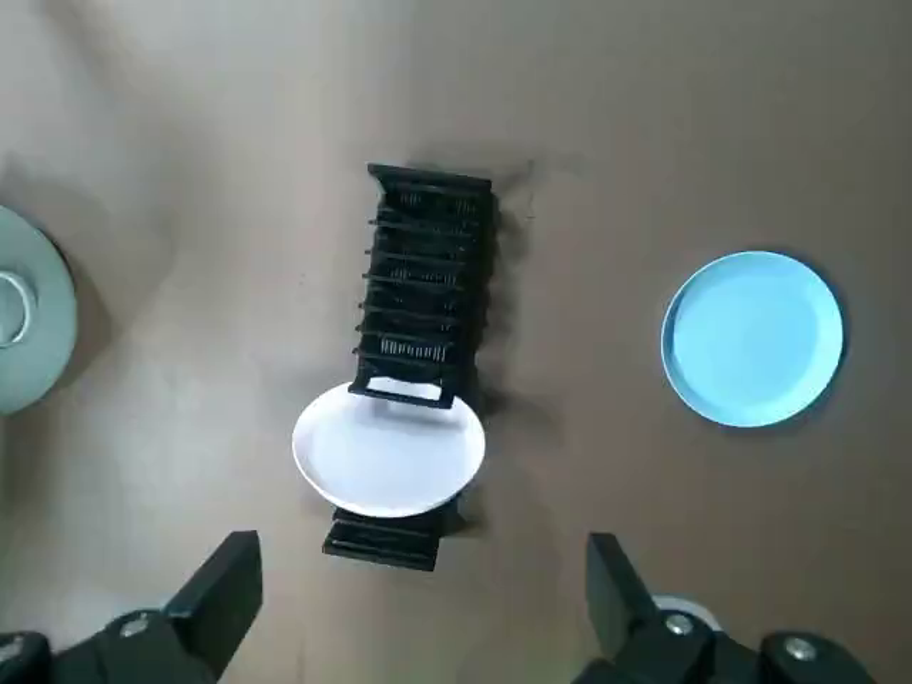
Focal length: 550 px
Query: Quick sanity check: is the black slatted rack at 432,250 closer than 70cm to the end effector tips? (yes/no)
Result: yes
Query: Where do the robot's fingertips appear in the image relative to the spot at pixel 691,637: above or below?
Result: above
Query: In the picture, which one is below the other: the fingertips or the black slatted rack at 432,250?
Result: the fingertips
